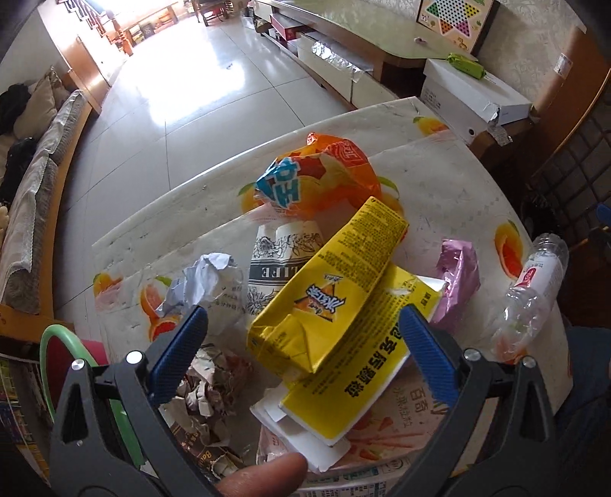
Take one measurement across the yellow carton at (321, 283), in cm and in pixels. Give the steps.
Physical size: about 3.6 cm
Endpoints: (301, 268), (359, 311)
Apparent size = sqrt((359 - 301)^2 + (311 - 268)^2) = 72 px
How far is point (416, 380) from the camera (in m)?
0.132
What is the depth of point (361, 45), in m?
0.510
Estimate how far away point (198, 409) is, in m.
0.117
